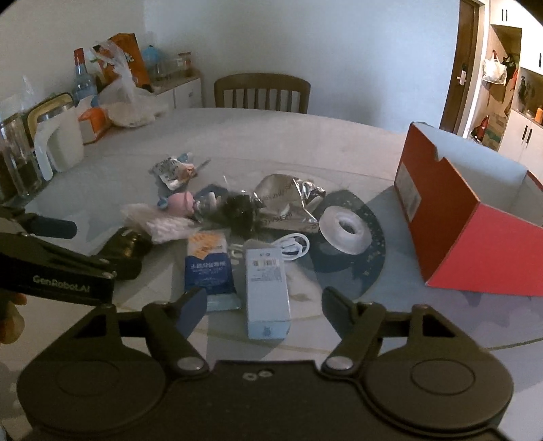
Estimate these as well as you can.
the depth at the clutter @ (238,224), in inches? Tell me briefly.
Somewhere near 10.0 inches.
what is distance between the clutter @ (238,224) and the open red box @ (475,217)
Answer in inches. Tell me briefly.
~8.7 inches
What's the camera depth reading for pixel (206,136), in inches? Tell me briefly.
Its depth is about 18.9 inches.
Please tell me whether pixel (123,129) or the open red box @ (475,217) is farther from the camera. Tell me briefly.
That would be pixel (123,129).
